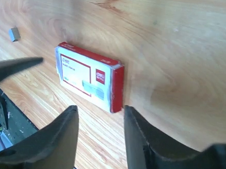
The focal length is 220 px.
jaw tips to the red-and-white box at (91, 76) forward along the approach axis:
0.03 m
